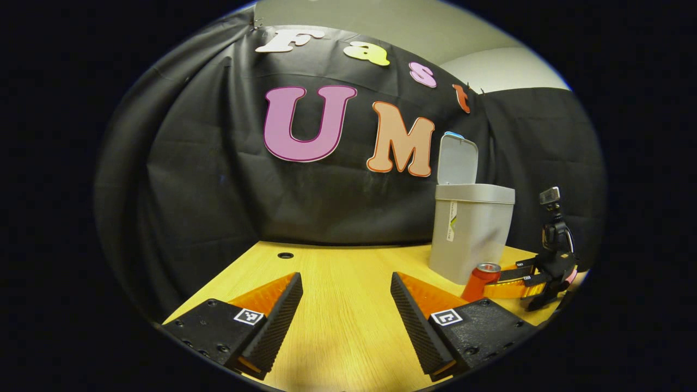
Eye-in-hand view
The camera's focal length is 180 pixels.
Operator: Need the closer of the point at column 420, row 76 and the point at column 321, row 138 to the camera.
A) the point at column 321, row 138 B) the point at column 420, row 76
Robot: A) the point at column 321, row 138
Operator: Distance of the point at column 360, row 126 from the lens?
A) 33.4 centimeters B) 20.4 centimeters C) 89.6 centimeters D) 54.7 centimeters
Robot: D) 54.7 centimeters
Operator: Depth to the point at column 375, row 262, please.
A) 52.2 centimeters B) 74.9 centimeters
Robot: A) 52.2 centimeters
